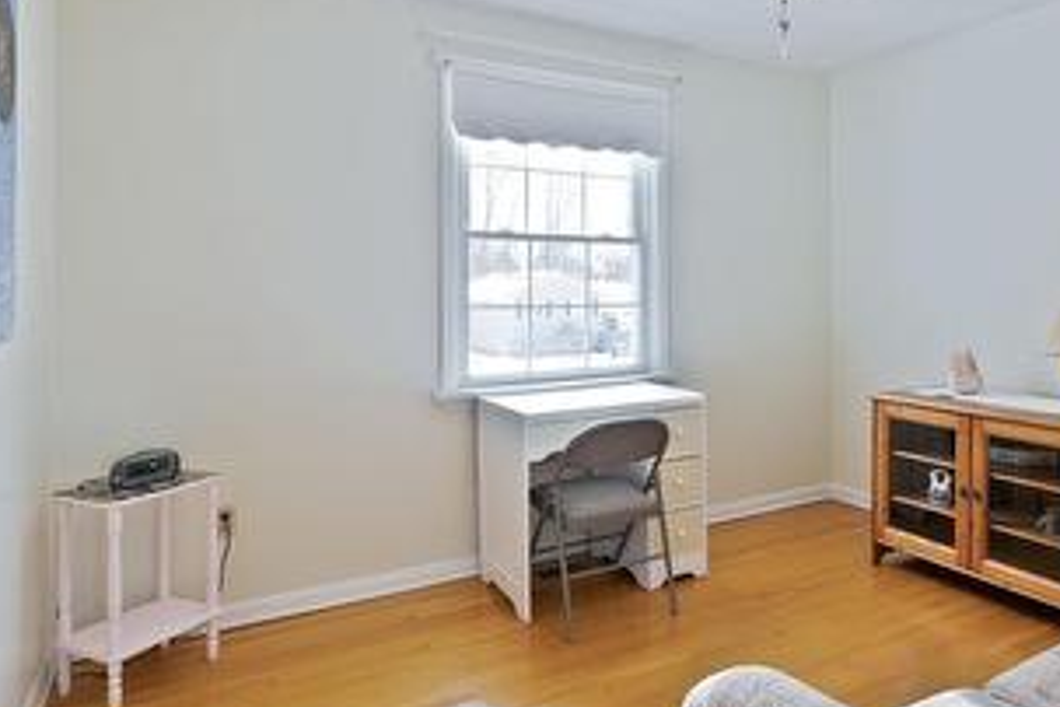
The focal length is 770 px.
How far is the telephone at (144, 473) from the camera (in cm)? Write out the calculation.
Edge pixels: (106, 480), (182, 460)
Physical size parallel to the image plane ≈ 25.5 cm
Size in pixels = √((182 - 106)² + (480 - 460)²) = 79 px
Distance = focal length · physical size / size in pixels = 770 · 25.5 / 79 = 248.5 cm
